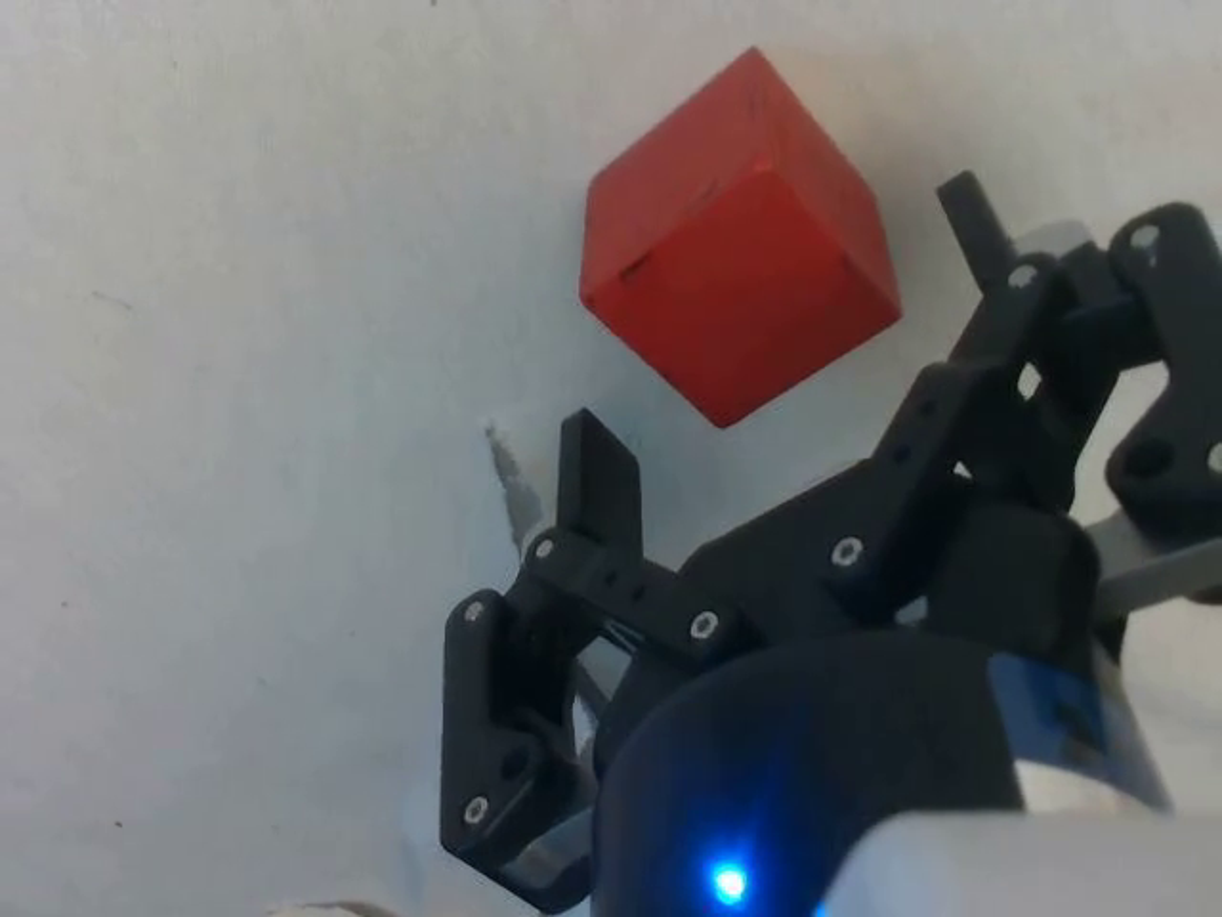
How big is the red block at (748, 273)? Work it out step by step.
Real size ≈ 6.8 cm
Edge pixels: (640, 138), (823, 366)
Size in the image = √((823 - 640)² + (366 - 138)²) = 292 px
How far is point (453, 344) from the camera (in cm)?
31.0
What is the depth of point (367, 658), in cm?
40.6
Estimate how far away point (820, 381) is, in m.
0.315
